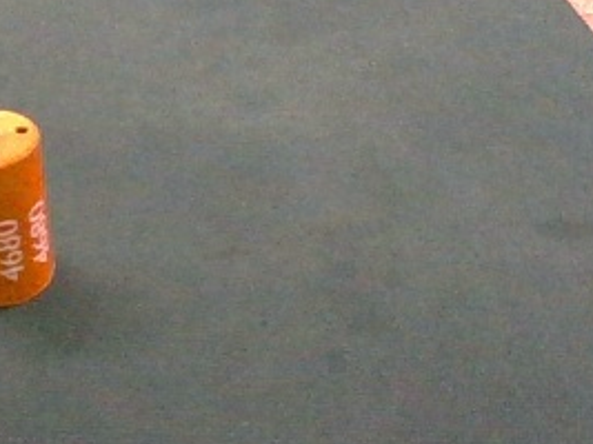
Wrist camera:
Please report the distance between the lens and the spot at <156, 81>. Use a full sentence.
=> In this image, the depth of the spot at <156, 81> is roughly 59.3cm.
please estimate depth for the spot at <14, 78>
Use a full sentence.
=> In camera coordinates, the spot at <14, 78> has a depth of 58.2cm.
camera to the spot at <478, 320> distance pls
Use a full sentence.
=> From the lens, the spot at <478, 320> is about 43.1cm away.
How far back from the lens is the spot at <356, 251>? Use a full sentence.
=> The spot at <356, 251> lies at roughly 46.2cm from the camera.
What distance is the spot at <360, 294> from the camera at? Use a full sentence.
=> The estimated depth of the spot at <360, 294> from the camera is 43.7cm.
In the actual world, the spot at <396, 342> is how far from the spot at <360, 294>? Use a full sentence.
=> Measured point to point, the spot at <396, 342> and the spot at <360, 294> are 3.4cm apart.
Of the spot at <396, 342> and the spot at <205, 167>, is the latter farther from the camera? True or false?
=> True
